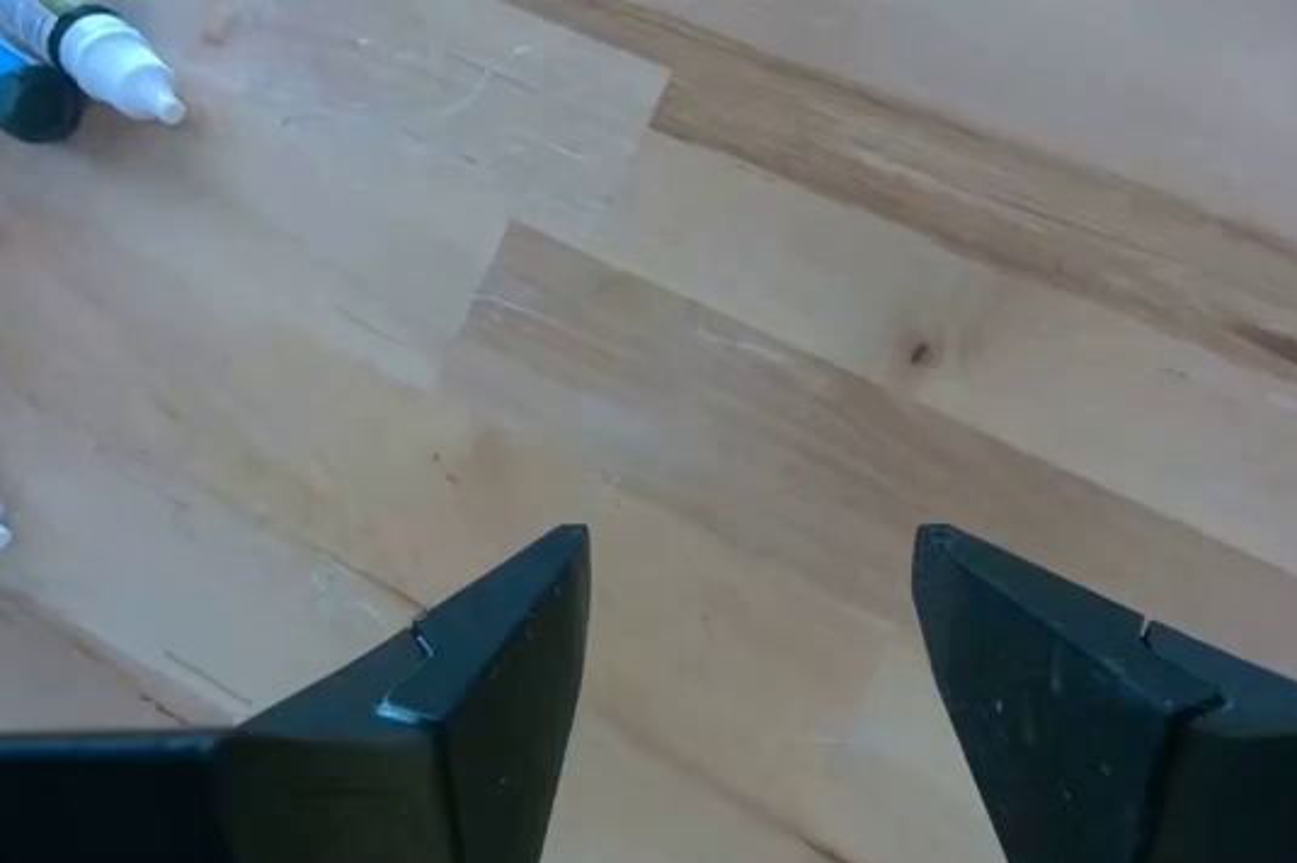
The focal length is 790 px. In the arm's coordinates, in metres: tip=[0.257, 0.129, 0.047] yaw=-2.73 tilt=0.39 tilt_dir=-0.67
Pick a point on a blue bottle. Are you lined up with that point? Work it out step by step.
Blue bottle: pixel (15, 88)
Where the gripper would land: (799, 520)
Error right in the image: about -0.176 m
Error up in the image: about 0.095 m
Image right, in the arm's axes = (cos(yaw), sin(yaw)) = (cos(-2.73), sin(-2.73)) = (-0.916, -0.400)
Image up, in the arm's axes = (-sin(yaw), cos(yaw)) = (0.400, -0.916)
Move = error right * image right + error up * image up = -0.176 * (-0.916, -0.400) + 0.095 * (0.400, -0.916) = (0.199, -0.017) m
New position = tip + move = (0.257, 0.129) + (0.199, -0.017) = (0.456, 0.112) m
Distance to move = sqrt(0.199^2 + (-0.017)^2) = 0.200 m
Lined up (within 0.02 m)? 0.200 >= 0.02, so no
